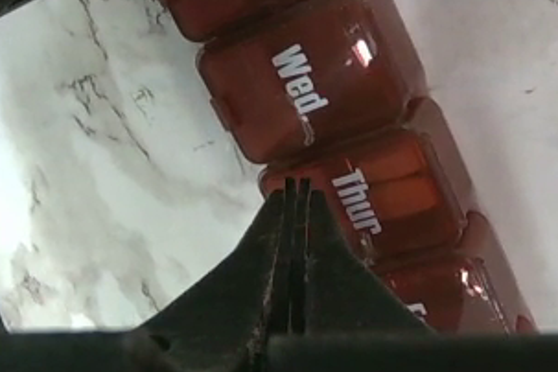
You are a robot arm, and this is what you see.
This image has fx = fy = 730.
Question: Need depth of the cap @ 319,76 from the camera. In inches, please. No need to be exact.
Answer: 5 in

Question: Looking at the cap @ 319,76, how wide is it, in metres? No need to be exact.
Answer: 0.03 m

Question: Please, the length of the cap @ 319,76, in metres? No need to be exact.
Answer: 0.04 m

